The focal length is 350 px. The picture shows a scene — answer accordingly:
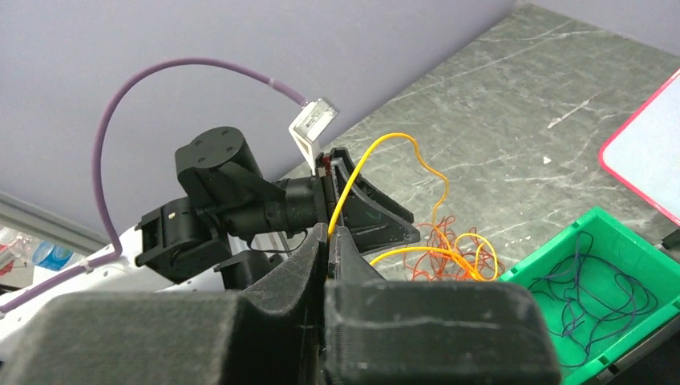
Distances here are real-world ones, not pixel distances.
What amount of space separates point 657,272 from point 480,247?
19.6 centimetres

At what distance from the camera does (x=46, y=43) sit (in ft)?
1.494

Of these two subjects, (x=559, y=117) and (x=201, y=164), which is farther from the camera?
(x=559, y=117)

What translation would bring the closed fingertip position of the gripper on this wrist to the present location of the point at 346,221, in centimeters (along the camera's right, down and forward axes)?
(0.6, 1.3, 20.6)

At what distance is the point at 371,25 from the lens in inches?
25.46

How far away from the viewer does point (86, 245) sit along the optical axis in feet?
2.091

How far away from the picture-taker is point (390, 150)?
26.56 inches

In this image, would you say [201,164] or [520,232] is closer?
[201,164]

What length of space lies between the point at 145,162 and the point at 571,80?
764mm

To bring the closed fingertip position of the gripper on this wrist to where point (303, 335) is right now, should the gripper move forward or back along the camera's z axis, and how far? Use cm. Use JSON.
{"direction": "back", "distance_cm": 9.4}

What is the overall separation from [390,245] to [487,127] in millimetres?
367

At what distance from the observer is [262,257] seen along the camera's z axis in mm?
501

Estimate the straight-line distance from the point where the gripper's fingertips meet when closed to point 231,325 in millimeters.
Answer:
117

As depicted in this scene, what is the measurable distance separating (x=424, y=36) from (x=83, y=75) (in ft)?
1.978

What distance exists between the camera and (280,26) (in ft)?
1.887

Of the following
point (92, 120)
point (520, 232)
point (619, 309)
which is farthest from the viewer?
point (92, 120)

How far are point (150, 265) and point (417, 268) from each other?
0.359m

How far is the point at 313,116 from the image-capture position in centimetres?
33.3

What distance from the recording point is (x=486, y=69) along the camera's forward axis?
68.8 centimetres

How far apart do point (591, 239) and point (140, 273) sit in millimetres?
515

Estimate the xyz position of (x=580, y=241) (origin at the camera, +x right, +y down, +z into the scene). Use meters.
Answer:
(0.286, 0.062, 0.421)

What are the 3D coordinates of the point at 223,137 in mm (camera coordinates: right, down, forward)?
(-116, -50, 326)

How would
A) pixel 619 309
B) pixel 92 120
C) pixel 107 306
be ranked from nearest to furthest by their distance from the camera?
pixel 107 306, pixel 619 309, pixel 92 120

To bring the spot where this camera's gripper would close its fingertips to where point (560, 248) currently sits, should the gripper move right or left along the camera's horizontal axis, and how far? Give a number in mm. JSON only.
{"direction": "right", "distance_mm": 260}

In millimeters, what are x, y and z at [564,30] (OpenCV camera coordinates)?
(422, -310, 664)

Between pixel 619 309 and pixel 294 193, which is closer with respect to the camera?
pixel 294 193

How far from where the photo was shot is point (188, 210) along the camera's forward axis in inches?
13.98
